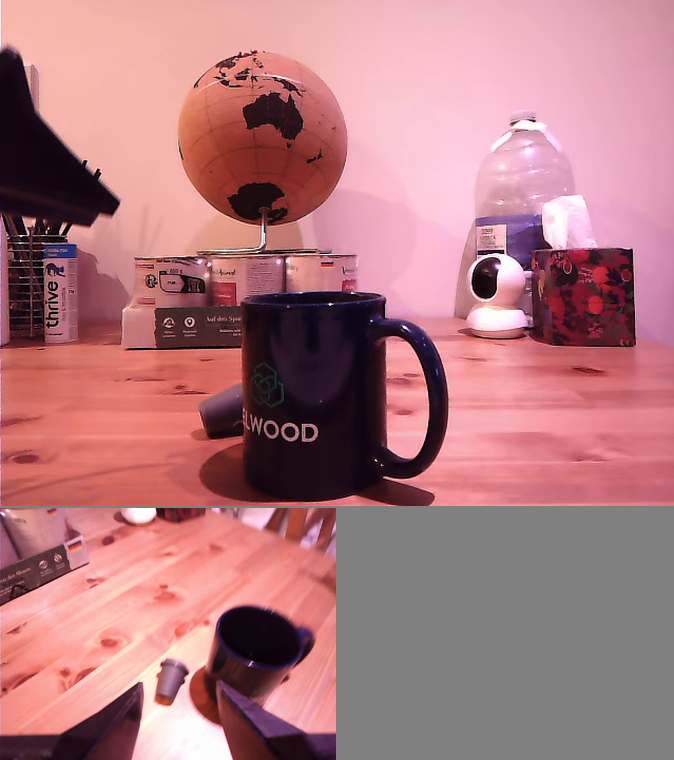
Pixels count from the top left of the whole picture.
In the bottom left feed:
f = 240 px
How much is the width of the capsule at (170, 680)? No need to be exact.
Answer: 3 centimetres
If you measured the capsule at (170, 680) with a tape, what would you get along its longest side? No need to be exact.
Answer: 5 centimetres
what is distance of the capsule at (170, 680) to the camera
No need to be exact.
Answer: 27 centimetres
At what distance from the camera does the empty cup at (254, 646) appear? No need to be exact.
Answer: 29 centimetres
